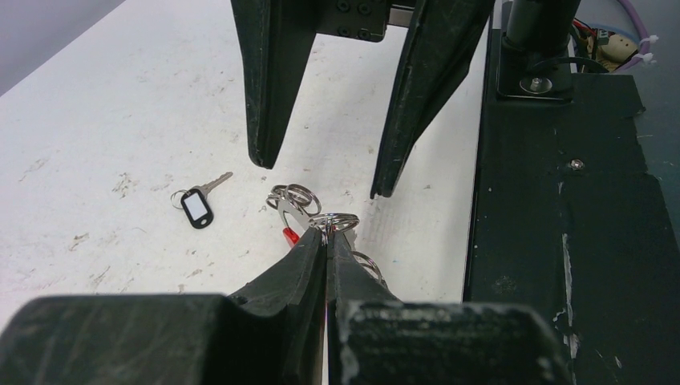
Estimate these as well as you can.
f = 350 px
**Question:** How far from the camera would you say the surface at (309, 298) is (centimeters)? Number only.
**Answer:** 9

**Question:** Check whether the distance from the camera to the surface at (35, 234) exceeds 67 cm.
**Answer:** no

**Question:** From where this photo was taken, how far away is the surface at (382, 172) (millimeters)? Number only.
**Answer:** 129

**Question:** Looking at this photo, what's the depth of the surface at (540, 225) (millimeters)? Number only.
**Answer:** 266

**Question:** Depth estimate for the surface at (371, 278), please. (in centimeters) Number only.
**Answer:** 9

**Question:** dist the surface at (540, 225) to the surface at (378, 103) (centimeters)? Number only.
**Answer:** 21

